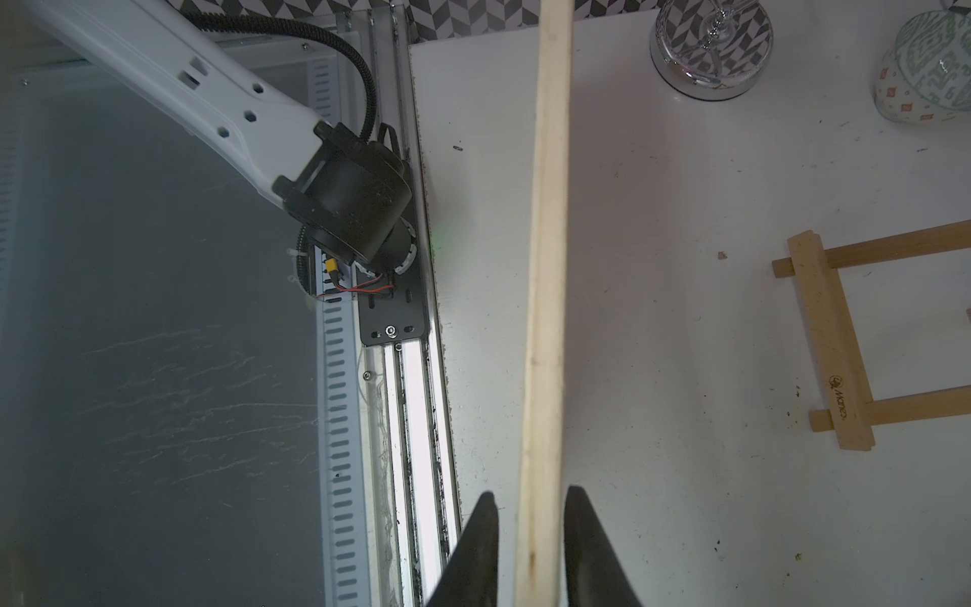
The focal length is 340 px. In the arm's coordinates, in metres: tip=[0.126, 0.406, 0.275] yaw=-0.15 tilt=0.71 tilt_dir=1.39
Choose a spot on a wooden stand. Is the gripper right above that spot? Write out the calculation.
Wooden stand: pixel (854, 412)
Going straight down, the gripper lands at: (502, 506)
Offset right in the image ≈ 0.319 m
Offset up in the image ≈ 0.023 m
Image right, in the arm's axes = (cos(yaw), sin(yaw)) = (cos(-0.15), sin(-0.15)) = (0.989, -0.149)
Image up, in the arm's axes = (-sin(yaw), cos(yaw)) = (0.149, 0.989)
Move = offset right × image right + offset up × image up = 0.319 × (0.989, -0.149) + 0.023 × (0.149, 0.989) = (0.319, -0.025) m
New position = tip + move = (0.126, 0.406) + (0.319, -0.025) = (0.445, 0.381) m
Length of the move = √(0.319² + (-0.025)²) = 0.320 m
Lined up (within 0.02 m)? 0.320 ≥ 0.02, so no
